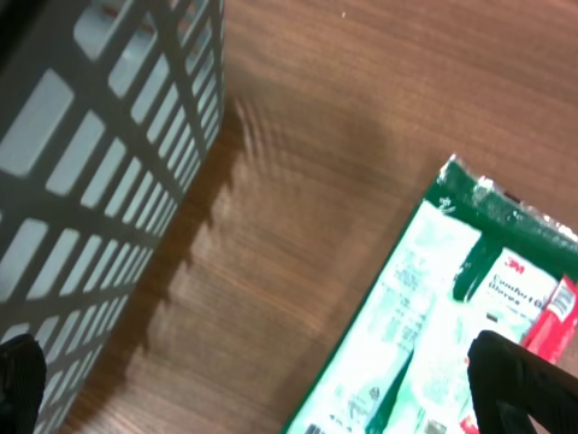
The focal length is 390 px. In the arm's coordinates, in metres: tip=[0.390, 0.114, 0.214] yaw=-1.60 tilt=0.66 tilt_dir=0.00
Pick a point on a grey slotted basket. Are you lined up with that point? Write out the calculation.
Grey slotted basket: pixel (76, 217)
Going straight down, the gripper lands at: (271, 315)
Error right in the image ≈ -0.081 m
Error up in the image ≈ 0.047 m
Image right, in the arm's axes = (cos(yaw), sin(yaw)) = (cos(-1.60), sin(-1.60)) = (-0.029, -1.000)
Image up, in the arm's axes = (-sin(yaw), cos(yaw)) = (1.000, -0.029)
Move = error right · image right + error up · image up = -0.081 · (-0.029, -1.000) + 0.047 · (1.000, -0.029) = (0.049, 0.080) m
New position = tip + move = (0.390, 0.114) + (0.049, 0.080) = (0.439, 0.194) m
Length of the move = √(0.049² + 0.080²) = 0.094 m
Lined up (within 0.02 m)? 0.094 ≥ 0.02, so no
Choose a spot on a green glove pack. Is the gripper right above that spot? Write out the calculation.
Green glove pack: pixel (483, 257)
Going straight down, the gripper lands at: (271, 315)
Error right in the image ≈ 0.171 m
Error up in the image ≈ 0.046 m
Image right, in the arm's axes = (cos(yaw), sin(yaw)) = (cos(-1.60), sin(-1.60)) = (-0.029, -1.000)
Image up, in the arm's axes = (-sin(yaw), cos(yaw)) = (1.000, -0.029)
Move = error right · image right + error up · image up = 0.171 · (-0.029, -1.000) + 0.046 · (1.000, -0.029) = (0.041, -0.172) m
New position = tip + move = (0.390, 0.114) + (0.041, -0.172) = (0.431, -0.058) m
Length of the move = √(0.041² + (-0.172)²) = 0.177 m
Lined up (within 0.02 m)? 0.177 ≥ 0.02, so no
